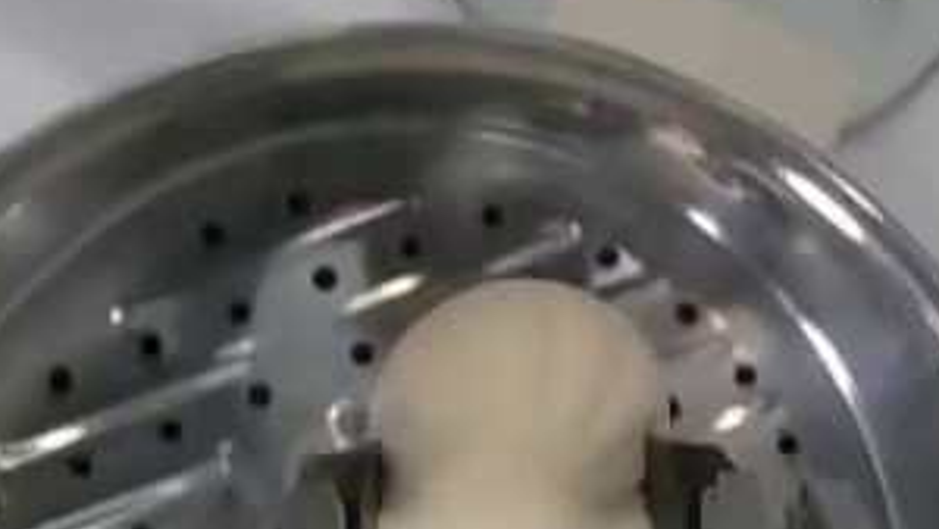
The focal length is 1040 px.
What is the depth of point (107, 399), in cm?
27.5
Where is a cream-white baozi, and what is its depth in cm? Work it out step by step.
Location: (514, 386)
Edges: (370, 419), (658, 419)
Apparent size = 658 - 370 = 288 px
Real size ≈ 6.7 cm
Distance = focal length × real size / apparent size = 1040 × 6.7 / 288 = 24.2 cm
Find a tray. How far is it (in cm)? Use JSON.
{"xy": [48, 467], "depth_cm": 27.1}
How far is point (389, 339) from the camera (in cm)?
28.6
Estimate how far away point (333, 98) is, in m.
0.256
